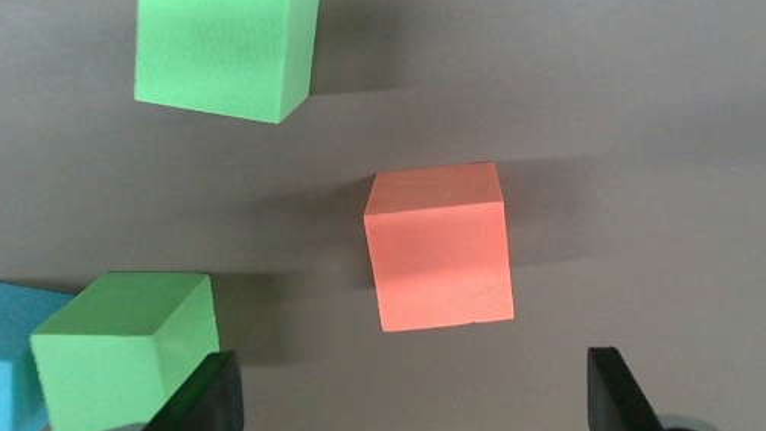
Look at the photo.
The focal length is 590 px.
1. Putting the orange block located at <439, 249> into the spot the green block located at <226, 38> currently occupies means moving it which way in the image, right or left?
left
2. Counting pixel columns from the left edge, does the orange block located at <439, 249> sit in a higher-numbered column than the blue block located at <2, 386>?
yes
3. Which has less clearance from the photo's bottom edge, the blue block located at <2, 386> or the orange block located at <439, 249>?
the blue block
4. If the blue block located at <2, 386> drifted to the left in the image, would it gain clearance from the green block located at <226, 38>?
yes
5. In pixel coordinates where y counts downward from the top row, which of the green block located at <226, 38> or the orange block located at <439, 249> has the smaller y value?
the green block
